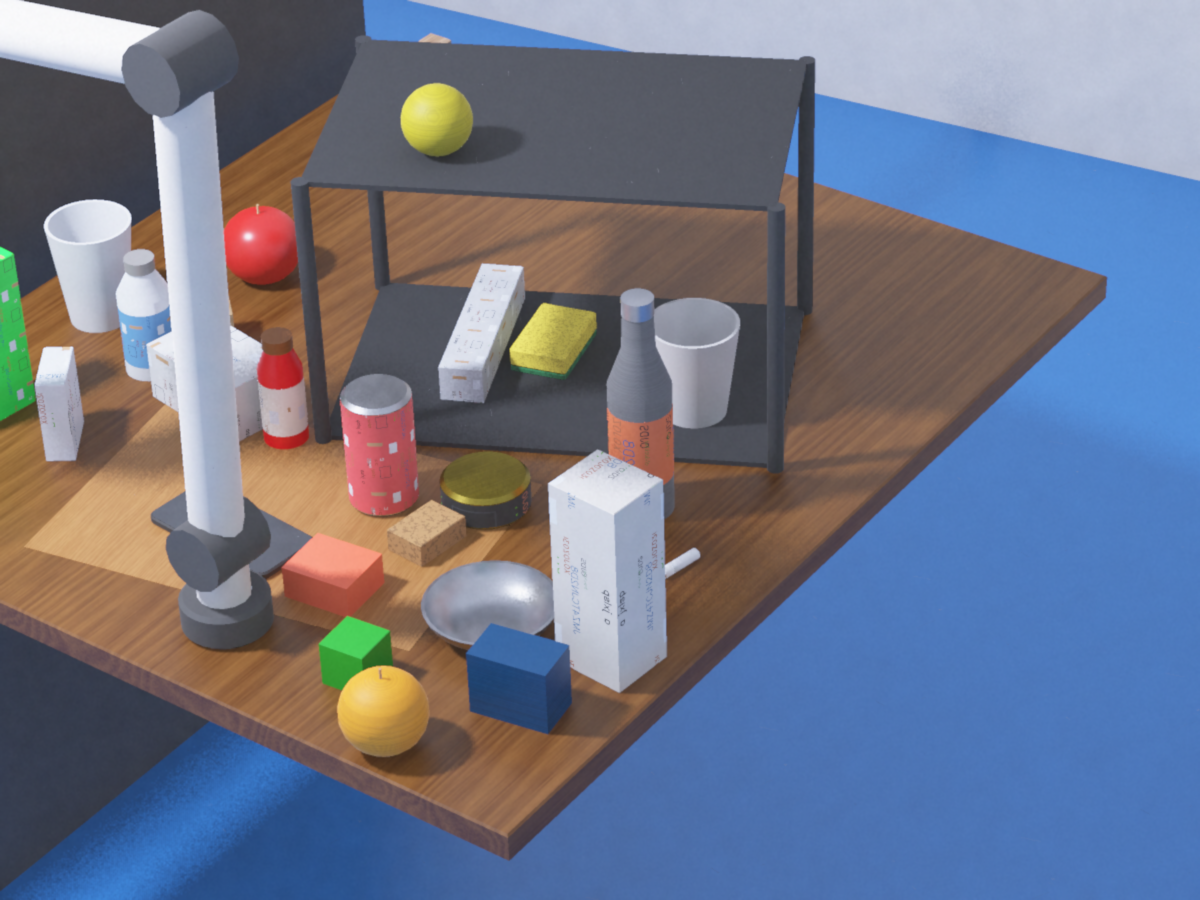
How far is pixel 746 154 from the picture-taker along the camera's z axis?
117.78 inches

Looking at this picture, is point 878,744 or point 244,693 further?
point 878,744

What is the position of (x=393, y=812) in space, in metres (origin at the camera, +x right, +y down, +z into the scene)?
(-0.247, 0.434, 3.872)

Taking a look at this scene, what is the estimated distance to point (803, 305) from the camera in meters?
3.291

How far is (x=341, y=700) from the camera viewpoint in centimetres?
272.7

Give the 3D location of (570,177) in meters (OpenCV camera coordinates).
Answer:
(-0.027, -0.250, 2.966)

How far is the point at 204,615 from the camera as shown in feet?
9.376

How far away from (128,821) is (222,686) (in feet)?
3.583

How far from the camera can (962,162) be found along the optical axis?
5.102 metres

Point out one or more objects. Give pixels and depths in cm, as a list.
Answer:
- bottle [142, 310]: 318.5 cm

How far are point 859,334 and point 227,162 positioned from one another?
0.838 m

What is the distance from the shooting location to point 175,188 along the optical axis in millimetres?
2610

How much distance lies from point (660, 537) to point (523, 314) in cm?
59.1

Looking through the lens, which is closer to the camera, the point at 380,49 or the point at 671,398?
the point at 671,398

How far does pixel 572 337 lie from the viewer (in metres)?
3.217

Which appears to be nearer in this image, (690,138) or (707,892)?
(690,138)

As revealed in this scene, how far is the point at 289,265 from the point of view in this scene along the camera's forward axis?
3.350m

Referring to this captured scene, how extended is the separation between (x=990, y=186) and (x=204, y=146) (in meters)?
2.621
